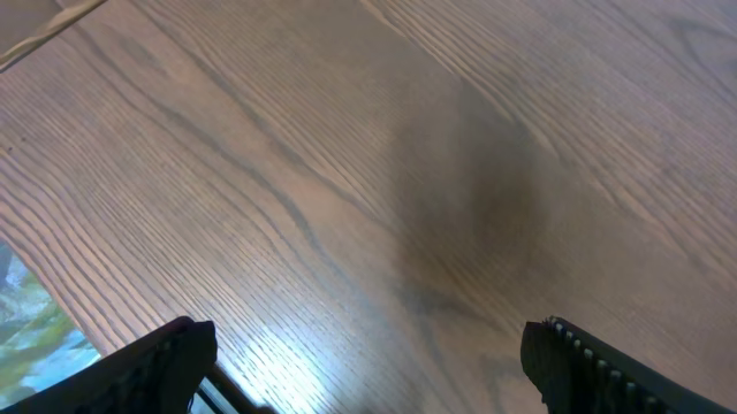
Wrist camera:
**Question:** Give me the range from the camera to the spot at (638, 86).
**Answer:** 42.5 cm

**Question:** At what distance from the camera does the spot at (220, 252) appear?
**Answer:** 36.1 cm

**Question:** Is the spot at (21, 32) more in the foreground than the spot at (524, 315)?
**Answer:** No

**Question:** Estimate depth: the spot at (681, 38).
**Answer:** 44.4 cm

